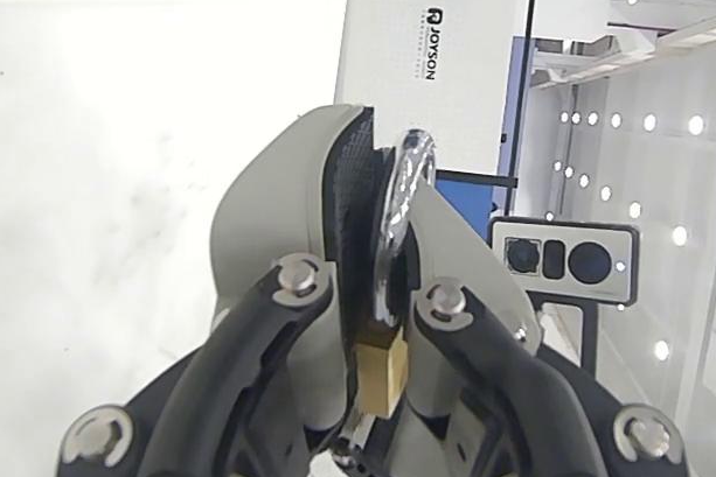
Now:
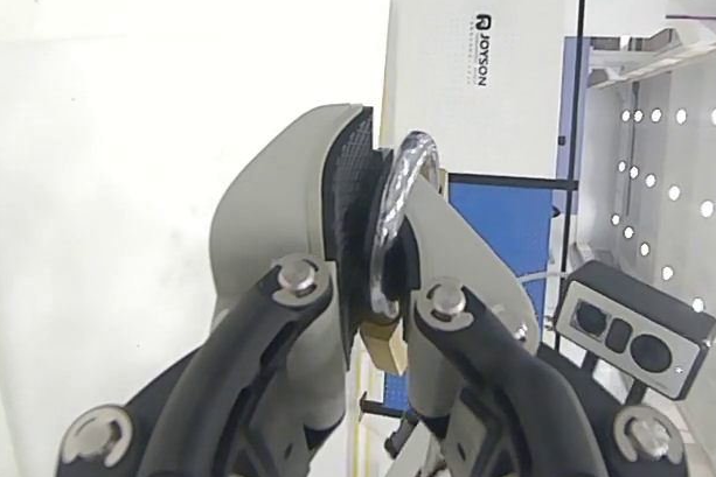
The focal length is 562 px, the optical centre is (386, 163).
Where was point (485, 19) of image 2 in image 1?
[436, 13]
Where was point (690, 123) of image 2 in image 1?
[624, 127]
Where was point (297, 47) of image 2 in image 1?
[251, 29]
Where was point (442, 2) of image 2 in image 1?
out of view
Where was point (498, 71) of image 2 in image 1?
[446, 66]
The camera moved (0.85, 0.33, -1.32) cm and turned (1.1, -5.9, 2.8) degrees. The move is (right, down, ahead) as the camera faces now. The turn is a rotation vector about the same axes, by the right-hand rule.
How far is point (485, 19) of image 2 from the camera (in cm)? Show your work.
Same point in image 1: (436, 13)
Lens distortion: small
Without the rotation = (436, 13) rotated by (-1.1, 5.9, -2.8) degrees = (487, 19)
Disparity in x = 487 - 485 = 2 px, too small to triangulate
Depth by eye ~ 314.7 cm
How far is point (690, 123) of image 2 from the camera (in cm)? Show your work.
Same point in image 1: (624, 127)
Lens distortion: small
Without the rotation = (624, 127) rotated by (-1.1, 5.9, -2.8) degrees = (693, 123)
Disparity in x = 693 - 690 = 3 px, too small to triangulate
Depth by eye ~ 705.9 cm
